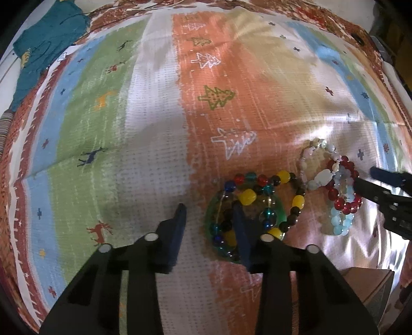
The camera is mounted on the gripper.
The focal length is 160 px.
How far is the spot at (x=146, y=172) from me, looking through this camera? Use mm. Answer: 126 mm
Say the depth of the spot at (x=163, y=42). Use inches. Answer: 7.7 in
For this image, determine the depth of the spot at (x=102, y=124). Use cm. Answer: 14.8 cm
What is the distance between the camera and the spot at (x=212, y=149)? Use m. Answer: 0.133 m
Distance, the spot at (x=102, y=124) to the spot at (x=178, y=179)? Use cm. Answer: 11.8 cm
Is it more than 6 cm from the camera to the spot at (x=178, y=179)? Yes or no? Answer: Yes
